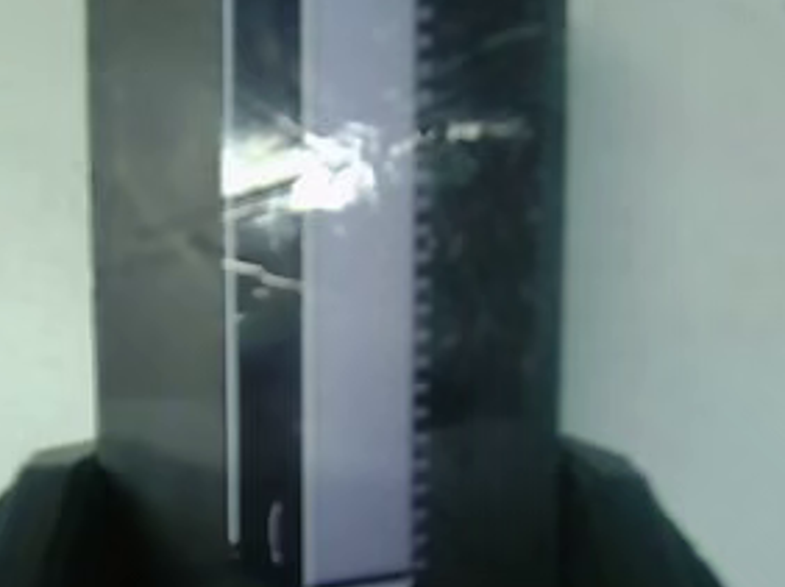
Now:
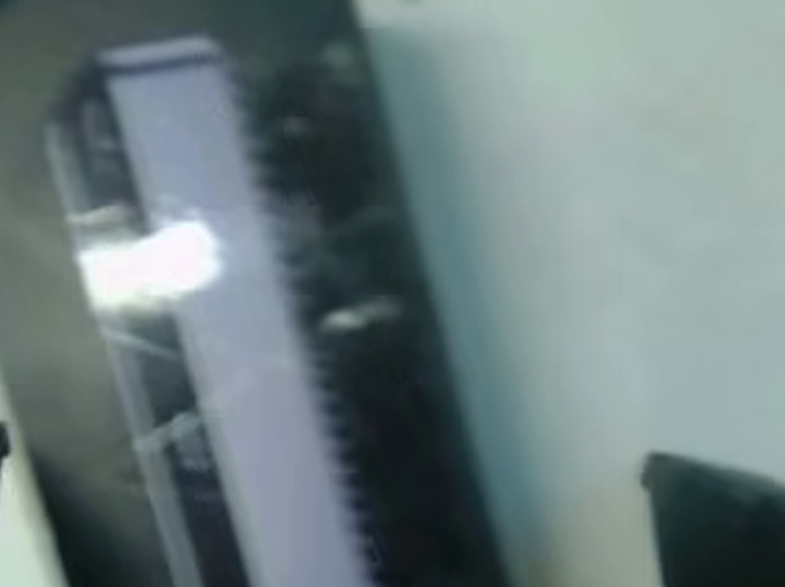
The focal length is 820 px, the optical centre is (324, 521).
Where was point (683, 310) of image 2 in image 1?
[708, 312]
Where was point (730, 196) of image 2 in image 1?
[769, 235]
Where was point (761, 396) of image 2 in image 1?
[747, 403]
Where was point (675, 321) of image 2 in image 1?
[699, 319]
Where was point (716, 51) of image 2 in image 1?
out of view
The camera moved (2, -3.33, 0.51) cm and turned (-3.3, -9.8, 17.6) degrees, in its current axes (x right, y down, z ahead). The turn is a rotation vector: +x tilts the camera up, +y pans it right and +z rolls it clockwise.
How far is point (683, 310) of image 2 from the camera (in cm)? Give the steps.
In image 1: (708, 312)
Lens distortion: small
Without the rotation = (708, 312) rotated by (3.3, 9.8, -17.6) degrees = (802, 96)
Shift in y = 96 - 310 = -214 px
Pixels from centre = 96 - 521 = -425 px
Depth = (focal length * move down - pixels from centre * move ahead) / shift = (820 * (-3.33) - (-425) * 0.51) / (-214) = (-2730.6 - (-216.75)) / (-214) = -2513.85 / (-214) = 11.7 cm
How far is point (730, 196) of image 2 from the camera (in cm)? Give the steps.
In image 1: (769, 235)
Lens distortion: small
Without the rotation = (769, 235) rotated by (3.3, 9.8, -17.6) degrees = (849, -16)
Shift in y = -16 - 196 = -212 px
Pixels from centre = -16 - 521 = -537 px
Depth = (focal length * move down - pixels from centre * move ahead) / shift = (820 * (-3.33) - (-537) * 0.51) / (-212) = (-2730.6 - (-273.87)) / (-212) = -2456.73 / (-212) = 11.6 cm
